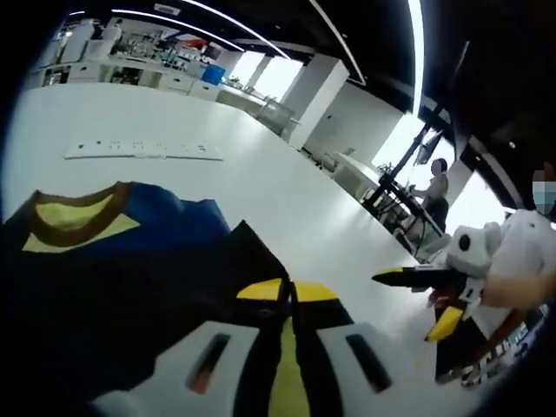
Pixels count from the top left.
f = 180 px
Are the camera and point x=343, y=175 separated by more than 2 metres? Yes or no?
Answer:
yes
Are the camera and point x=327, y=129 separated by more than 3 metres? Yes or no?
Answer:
yes
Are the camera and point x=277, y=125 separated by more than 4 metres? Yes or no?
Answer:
no
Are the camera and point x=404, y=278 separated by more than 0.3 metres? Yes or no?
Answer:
no
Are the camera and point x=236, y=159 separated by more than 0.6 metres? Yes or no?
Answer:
no
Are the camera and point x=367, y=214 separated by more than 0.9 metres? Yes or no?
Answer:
no
